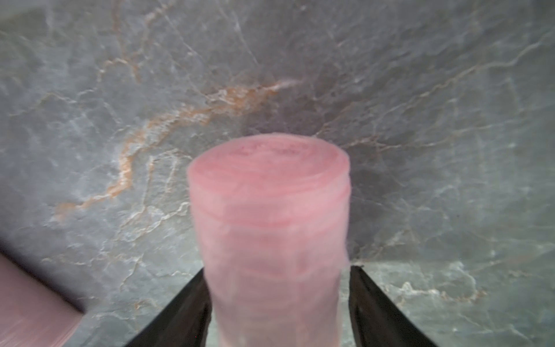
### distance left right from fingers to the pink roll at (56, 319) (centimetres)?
17.3 to the left

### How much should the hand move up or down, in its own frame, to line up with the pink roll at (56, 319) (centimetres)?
7.7 down

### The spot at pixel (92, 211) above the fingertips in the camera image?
yes

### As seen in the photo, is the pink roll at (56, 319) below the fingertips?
yes

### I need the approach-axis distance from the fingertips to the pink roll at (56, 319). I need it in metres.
0.023

